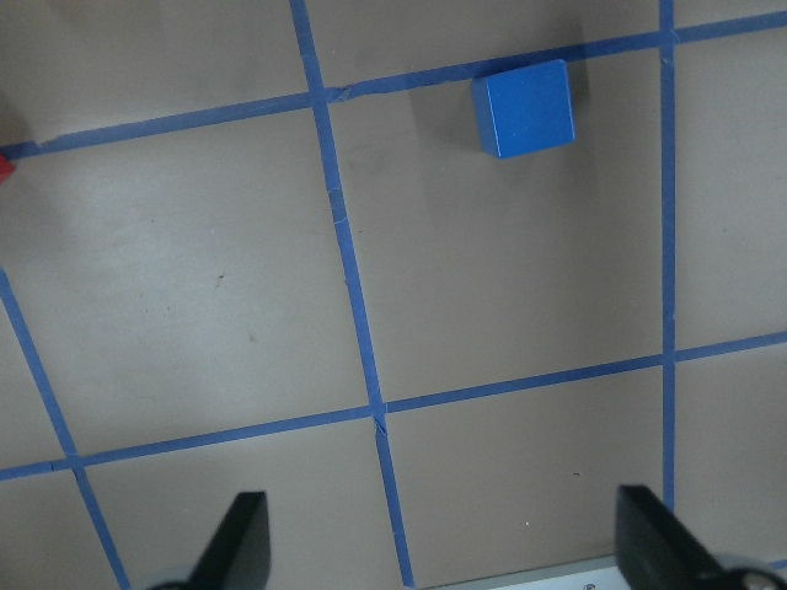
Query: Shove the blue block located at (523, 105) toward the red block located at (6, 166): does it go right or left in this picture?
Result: Left.
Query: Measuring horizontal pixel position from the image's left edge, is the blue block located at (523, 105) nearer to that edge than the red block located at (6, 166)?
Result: No.
